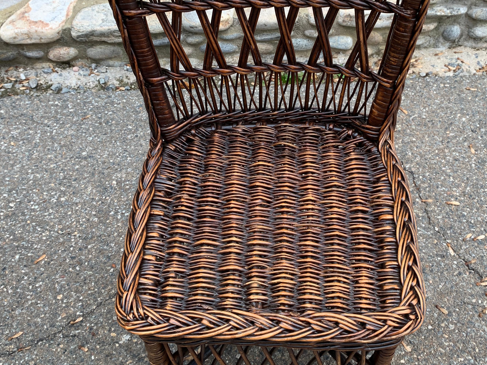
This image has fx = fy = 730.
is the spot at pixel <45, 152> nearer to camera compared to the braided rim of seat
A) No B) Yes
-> A)
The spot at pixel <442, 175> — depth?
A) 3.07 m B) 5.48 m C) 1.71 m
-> C)
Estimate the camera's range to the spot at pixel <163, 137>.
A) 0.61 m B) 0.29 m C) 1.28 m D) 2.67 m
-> C)
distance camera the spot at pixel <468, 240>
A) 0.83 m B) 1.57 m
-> B)
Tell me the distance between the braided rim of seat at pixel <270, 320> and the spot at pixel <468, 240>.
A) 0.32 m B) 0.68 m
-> B)
